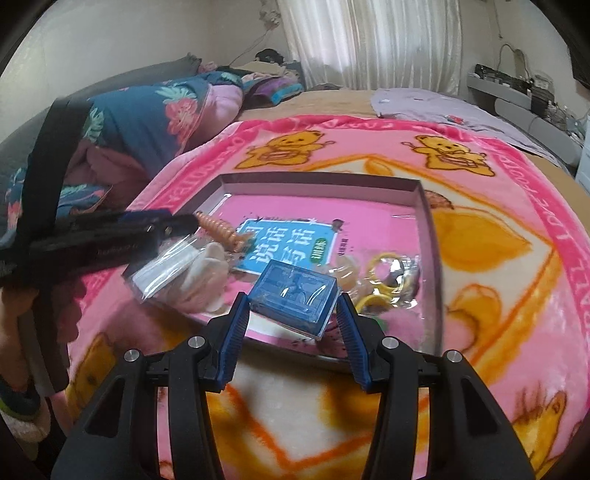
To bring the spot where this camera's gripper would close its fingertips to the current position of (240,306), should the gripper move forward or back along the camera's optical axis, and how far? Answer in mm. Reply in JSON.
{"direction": "back", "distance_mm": 25}

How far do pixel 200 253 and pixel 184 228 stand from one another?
0.038 meters

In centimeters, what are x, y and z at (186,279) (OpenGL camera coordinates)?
(-9.2, -3.2, -17.8)

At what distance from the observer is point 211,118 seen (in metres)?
0.647

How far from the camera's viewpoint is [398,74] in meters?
1.783

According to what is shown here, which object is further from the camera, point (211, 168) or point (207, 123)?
point (207, 123)

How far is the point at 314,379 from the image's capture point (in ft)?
0.461

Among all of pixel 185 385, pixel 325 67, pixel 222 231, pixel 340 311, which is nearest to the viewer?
pixel 185 385

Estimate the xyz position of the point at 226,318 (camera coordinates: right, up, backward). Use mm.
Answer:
(-29, -33, -93)

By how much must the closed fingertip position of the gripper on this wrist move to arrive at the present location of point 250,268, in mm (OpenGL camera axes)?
(-45, 10, -101)

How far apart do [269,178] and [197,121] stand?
0.386m

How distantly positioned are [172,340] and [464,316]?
0.266 m

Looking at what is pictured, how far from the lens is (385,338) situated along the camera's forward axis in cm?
7.4

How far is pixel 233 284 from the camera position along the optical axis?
0.218 metres

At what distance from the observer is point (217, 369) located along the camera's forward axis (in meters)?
0.065

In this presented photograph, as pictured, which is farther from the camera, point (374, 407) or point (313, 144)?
point (313, 144)

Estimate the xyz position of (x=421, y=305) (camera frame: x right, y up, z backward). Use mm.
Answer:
(108, -53, -163)

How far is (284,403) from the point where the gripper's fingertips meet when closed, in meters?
0.076

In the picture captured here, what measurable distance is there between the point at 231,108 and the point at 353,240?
836 mm

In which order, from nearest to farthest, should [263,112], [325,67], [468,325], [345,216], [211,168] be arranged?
1. [468,325]
2. [345,216]
3. [211,168]
4. [263,112]
5. [325,67]

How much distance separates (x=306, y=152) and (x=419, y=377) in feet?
1.479

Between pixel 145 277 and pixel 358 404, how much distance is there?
0.676ft

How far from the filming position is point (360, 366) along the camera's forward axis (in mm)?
70

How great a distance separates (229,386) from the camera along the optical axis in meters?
0.142

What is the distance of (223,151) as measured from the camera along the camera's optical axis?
21.84 inches

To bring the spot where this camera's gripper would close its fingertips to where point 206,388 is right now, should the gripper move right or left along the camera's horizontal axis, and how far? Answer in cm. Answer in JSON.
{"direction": "left", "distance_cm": 3.0}
